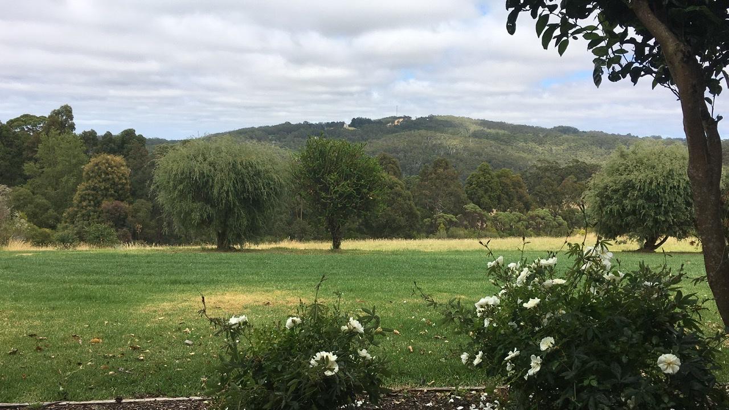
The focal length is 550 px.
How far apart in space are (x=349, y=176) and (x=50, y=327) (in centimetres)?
2267

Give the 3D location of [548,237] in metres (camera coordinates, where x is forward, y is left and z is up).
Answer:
(42.09, -14.18, -2.48)

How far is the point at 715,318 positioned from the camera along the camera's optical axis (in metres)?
7.85

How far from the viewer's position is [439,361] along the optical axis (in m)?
5.18

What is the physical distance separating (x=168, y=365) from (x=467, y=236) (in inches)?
1728

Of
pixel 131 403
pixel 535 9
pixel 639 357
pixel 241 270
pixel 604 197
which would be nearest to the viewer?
pixel 639 357

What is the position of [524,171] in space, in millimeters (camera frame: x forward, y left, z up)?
(74062, -21776, 4603)

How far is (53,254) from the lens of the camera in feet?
71.4

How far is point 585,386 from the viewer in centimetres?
260

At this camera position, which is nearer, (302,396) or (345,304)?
(302,396)

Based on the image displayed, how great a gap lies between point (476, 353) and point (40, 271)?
48.8 ft

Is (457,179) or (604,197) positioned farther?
(457,179)

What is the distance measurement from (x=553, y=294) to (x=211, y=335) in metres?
4.78

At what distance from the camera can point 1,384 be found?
14.7 feet

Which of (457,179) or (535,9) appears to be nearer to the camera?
(535,9)

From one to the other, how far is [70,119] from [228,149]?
47149mm

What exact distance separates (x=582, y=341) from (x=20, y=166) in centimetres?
6687

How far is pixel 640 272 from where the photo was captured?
3008mm

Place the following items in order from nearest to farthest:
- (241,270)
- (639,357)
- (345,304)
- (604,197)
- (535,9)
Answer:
1. (639,357)
2. (535,9)
3. (345,304)
4. (241,270)
5. (604,197)

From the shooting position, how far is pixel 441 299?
10117mm

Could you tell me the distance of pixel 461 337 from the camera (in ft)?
21.1

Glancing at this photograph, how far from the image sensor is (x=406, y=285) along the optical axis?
39.9 ft

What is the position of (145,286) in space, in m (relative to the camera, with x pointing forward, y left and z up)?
(11.86, 4.76, -1.78)
